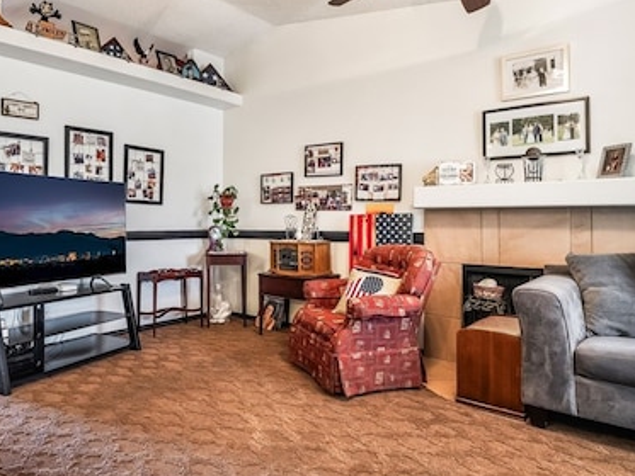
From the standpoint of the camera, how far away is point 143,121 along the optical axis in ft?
15.0

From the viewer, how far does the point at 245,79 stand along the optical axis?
530 cm

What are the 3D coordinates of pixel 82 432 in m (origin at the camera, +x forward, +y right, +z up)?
(2.36, -1.22, -1.01)

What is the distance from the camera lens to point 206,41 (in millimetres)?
4987

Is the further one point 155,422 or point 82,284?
point 82,284

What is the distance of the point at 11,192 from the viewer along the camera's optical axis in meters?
3.01

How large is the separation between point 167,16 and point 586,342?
409 cm

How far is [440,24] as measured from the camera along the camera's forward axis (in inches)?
164

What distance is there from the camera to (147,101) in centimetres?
459

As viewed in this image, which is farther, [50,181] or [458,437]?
[50,181]

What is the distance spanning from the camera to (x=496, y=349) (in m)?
3.10

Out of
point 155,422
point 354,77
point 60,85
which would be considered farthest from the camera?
point 354,77

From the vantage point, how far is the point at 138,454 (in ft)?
7.20

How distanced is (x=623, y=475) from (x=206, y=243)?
13.1 feet

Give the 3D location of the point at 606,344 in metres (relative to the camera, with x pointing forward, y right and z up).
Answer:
(2.82, 1.43, -0.53)

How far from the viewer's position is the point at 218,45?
5127mm

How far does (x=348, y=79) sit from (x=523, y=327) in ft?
9.08

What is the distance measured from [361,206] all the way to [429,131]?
882mm

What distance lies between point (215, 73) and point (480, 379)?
3.92 m

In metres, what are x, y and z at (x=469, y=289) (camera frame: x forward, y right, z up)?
(4.08, 1.13, -0.39)

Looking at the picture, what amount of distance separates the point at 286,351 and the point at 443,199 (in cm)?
176

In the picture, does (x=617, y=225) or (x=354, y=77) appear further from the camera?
(x=354, y=77)

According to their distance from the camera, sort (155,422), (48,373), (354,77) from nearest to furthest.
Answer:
(155,422)
(48,373)
(354,77)
